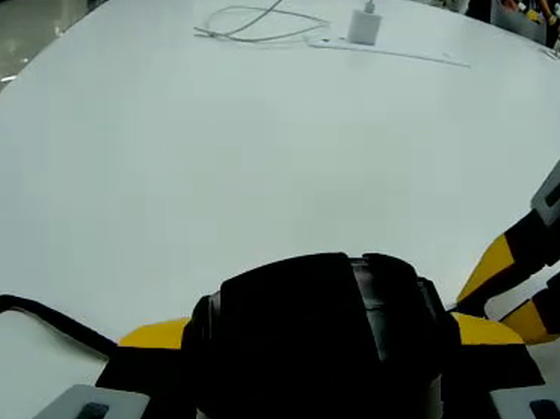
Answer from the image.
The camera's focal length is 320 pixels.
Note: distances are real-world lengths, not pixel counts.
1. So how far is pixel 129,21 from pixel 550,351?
Around 697 mm, point to point.
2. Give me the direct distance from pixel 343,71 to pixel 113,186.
Straight line: 287 mm.
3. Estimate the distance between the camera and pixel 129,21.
Looks like 457 mm.
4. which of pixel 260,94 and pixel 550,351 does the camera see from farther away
The more distant is pixel 260,94.
